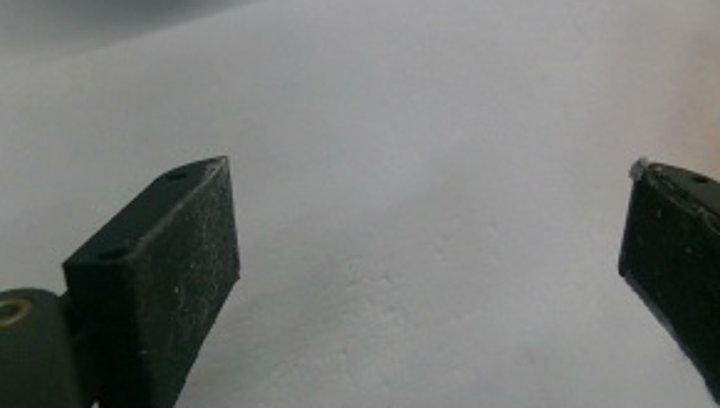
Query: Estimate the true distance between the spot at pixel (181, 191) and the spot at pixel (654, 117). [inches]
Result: 6.6 in
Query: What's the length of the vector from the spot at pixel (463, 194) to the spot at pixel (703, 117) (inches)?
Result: 4.2 in
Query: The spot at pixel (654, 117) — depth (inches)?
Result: 7.3 in
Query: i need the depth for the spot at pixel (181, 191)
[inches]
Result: 3.6 in
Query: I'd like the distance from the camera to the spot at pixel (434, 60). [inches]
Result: 7.0 in
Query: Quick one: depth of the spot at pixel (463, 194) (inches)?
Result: 6.2 in
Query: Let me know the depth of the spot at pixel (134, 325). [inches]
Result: 2.9 in
